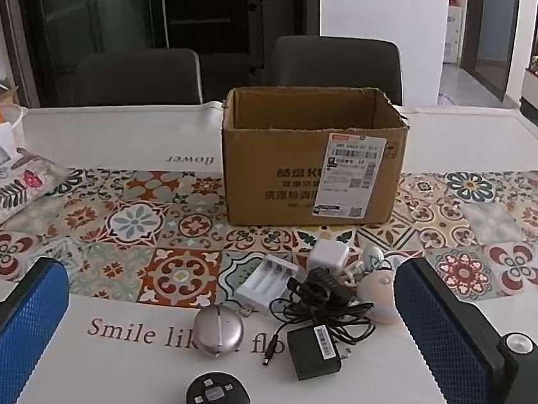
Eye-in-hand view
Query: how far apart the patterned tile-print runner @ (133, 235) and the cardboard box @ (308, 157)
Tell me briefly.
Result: I get 27.1 cm.
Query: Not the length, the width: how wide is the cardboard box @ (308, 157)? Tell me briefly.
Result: My estimate is 22.8 cm.
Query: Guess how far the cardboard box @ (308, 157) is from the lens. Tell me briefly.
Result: The cardboard box @ (308, 157) sits about 47.8 cm away.
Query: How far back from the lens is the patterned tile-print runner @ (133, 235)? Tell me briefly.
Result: About 54.9 cm.
